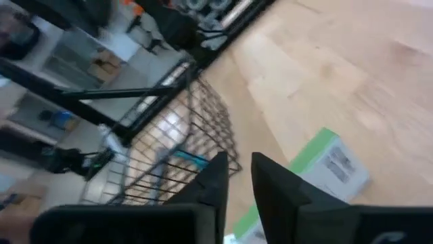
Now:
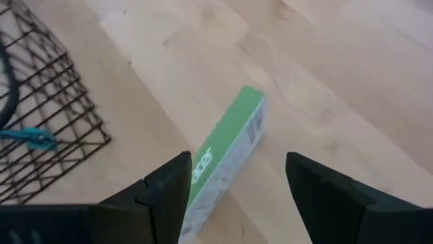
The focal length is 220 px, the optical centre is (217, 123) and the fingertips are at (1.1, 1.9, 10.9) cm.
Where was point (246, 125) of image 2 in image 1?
[321, 159]
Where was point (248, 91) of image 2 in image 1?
[324, 131]
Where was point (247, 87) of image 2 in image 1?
[324, 128]
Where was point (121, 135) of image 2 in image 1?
[248, 166]
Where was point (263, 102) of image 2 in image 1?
[338, 142]
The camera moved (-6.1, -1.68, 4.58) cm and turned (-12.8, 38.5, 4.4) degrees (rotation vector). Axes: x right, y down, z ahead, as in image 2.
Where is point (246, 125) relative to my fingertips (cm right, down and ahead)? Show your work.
In image 1: (321, 159)
Lens distortion: small
With the camera's turn undone = (321, 159) rotated by (12.8, -38.5, -4.4) degrees = (165, 105)
Disparity in x = 165 - 246 = -81 px
Pixels from centre = 165 - 217 = -52 px
Depth = (focal length * move right - pixels from centre * move ahead) / disparity = (220 * (-6.1) - (-52) * 4.58) / (-81) = (-1342 - (-238.16)) / (-81) = -1103.84 / (-81) = 13.6 cm
Right of the camera = (x - centre x) * depth / focal length = (246 - 217) * 13.6 / 220 = 1.8 cm
Down from the camera = (y - centre y) * depth / focal length = (125 - 123) * 13.6 / 220 = 0.1 cm
From the fingertips = (right, down, depth) - fingertips = (1.8, 0.1, 13.6) - (1.1, 1.9, 10.9) = (0.7, -1.8, 2.7) cm
Between the fingers? no
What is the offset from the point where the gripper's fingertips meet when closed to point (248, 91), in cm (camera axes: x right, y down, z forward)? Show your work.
In image 1: (324, 131)
Lens distortion: small
With the camera's turn undone = (324, 131) rotated by (12.8, -38.5, -4.4) degrees = (166, 79)
Disparity in x = 166 - 248 = -82 px
Pixels from centre = 166 - 217 = -51 px
Depth = (focal length * move right - pixels from centre * move ahead) / disparity = (220 * (-6.1) - (-51) * 4.58) / (-82) = (-1342 - (-233.58)) / (-82) = -1108.42 / (-82) = 13.5 cm
Right of the camera = (x - centre x) * depth / focal length = (248 - 217) * 13.5 / 220 = 1.9 cm
Down from the camera = (y - centre y) * depth / focal length = (91 - 123) * 13.5 / 220 = -2.0 cm
From the fingertips = (right, down, depth) - fingertips = (1.9, -2.0, 13.5) - (1.1, 1.9, 10.9) = (0.8, -3.9, 2.6) cm
Between the fingers? no
